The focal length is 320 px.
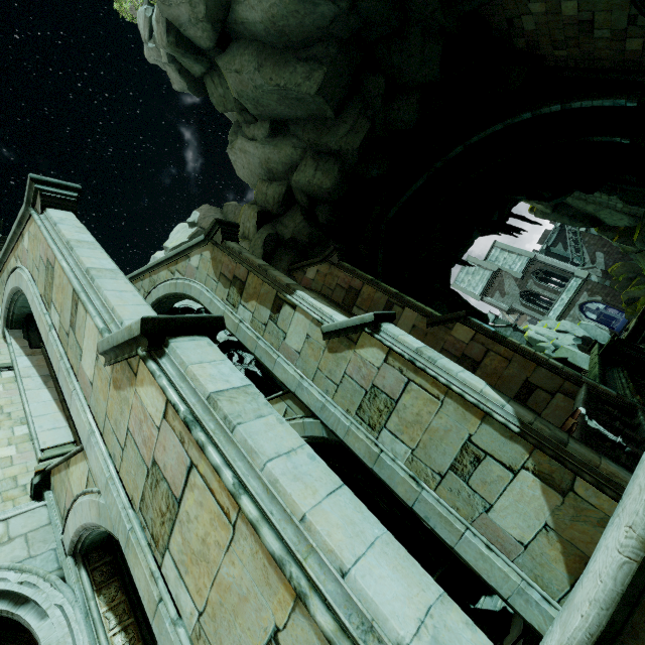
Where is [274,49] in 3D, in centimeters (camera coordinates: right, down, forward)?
(-170, -969, 1147)

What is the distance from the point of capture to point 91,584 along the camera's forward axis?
18.6 ft

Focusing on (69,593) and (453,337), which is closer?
(69,593)

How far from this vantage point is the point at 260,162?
16.4 m

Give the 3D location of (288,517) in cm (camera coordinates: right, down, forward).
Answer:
(-22, 129, 214)

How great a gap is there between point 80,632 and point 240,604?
208 inches

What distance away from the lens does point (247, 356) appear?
15375 millimetres

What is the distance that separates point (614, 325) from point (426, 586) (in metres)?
74.8

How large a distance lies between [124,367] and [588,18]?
14.3 meters

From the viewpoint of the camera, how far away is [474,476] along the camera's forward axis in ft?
17.4

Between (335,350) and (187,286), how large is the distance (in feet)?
21.6

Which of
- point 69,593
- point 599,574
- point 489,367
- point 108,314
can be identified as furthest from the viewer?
point 489,367

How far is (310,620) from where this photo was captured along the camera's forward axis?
191 centimetres

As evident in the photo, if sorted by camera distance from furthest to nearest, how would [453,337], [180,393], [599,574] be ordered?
[453,337], [180,393], [599,574]

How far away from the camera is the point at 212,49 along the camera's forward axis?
1262 centimetres

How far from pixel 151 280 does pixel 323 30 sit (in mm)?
10775

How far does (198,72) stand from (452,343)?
15.7 metres

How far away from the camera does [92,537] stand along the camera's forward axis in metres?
5.68

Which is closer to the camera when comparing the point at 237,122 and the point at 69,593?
the point at 69,593

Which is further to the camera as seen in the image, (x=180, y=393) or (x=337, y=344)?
(x=337, y=344)

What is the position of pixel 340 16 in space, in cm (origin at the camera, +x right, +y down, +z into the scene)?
(54, -936, 987)

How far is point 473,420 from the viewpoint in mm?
5297

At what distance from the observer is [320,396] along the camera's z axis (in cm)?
738
